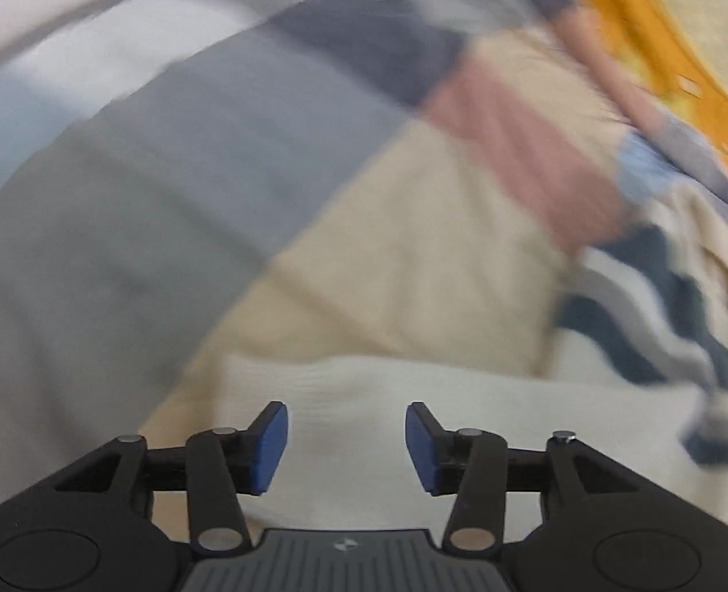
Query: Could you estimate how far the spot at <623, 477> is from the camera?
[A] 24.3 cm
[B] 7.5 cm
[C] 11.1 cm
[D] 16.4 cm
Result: [B] 7.5 cm
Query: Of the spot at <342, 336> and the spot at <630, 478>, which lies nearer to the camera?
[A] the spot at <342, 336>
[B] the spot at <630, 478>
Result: [B] the spot at <630, 478>
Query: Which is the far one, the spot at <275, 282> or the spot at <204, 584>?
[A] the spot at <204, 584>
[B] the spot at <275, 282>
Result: [B] the spot at <275, 282>
